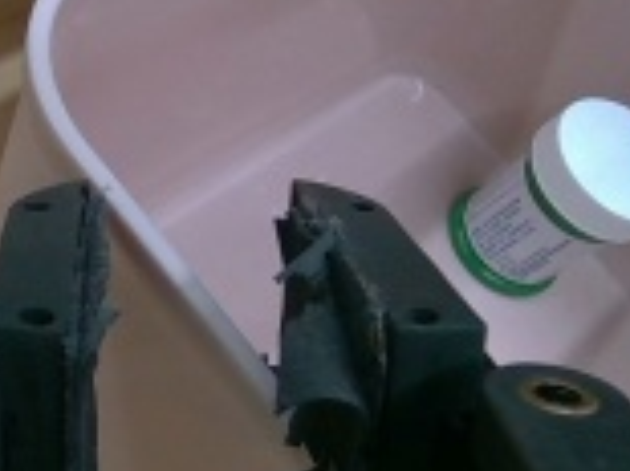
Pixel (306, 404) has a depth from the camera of 7.9 cm.
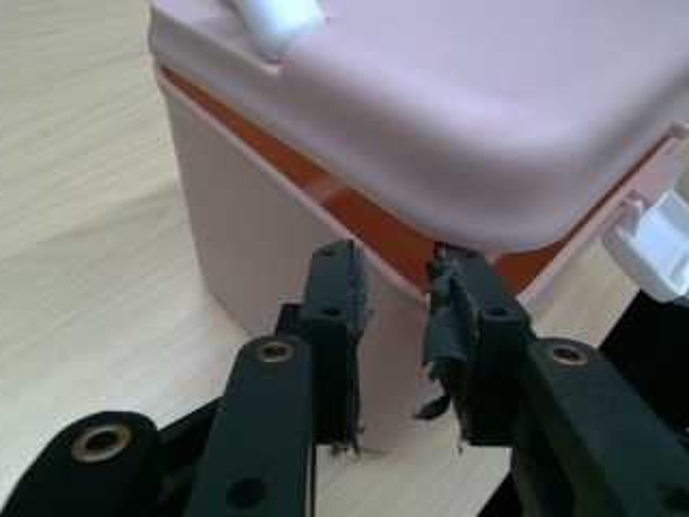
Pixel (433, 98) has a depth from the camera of 8.6 cm.
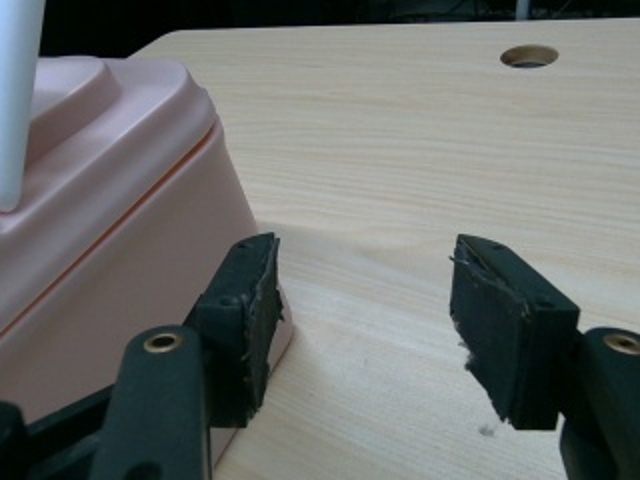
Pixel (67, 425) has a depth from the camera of 6.3 cm.
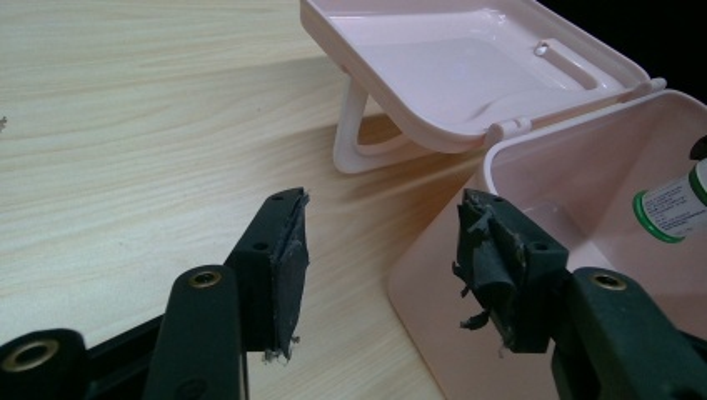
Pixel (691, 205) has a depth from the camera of 21.8 cm.
